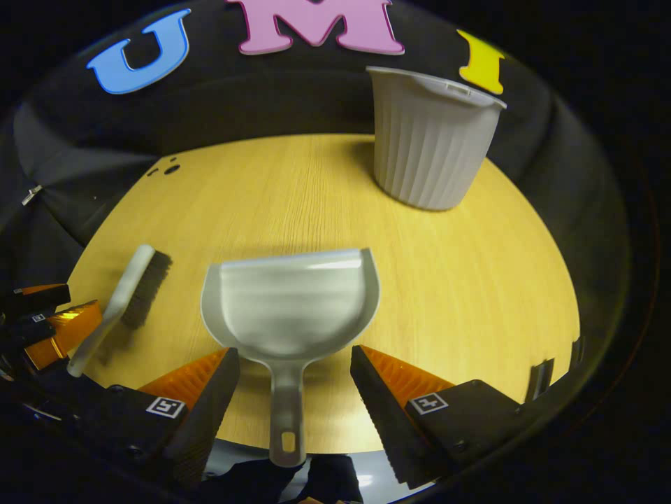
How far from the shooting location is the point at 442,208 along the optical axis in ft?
1.110

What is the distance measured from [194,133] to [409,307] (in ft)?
2.167

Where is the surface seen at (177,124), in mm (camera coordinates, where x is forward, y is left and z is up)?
(384, 388, 394)

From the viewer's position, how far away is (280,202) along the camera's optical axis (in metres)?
0.350

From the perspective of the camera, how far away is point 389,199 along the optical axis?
359 mm

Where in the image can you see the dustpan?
(291, 300)

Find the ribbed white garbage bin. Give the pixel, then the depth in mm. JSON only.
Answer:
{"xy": [428, 154], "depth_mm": 256}

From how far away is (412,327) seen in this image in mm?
234

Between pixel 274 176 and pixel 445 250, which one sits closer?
pixel 445 250

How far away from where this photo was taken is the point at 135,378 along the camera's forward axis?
159mm

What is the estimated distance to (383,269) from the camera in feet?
0.918

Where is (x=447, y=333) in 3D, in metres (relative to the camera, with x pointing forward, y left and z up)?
(0.229, -0.139, -0.106)

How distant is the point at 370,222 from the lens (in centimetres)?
32.7

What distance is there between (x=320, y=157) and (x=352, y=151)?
0.252 ft

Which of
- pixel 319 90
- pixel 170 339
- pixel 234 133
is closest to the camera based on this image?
pixel 170 339

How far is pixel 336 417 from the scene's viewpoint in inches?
6.68

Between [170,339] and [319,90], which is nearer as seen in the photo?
[170,339]

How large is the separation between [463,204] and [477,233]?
0.076 meters

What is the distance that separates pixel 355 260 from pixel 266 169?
29.6cm
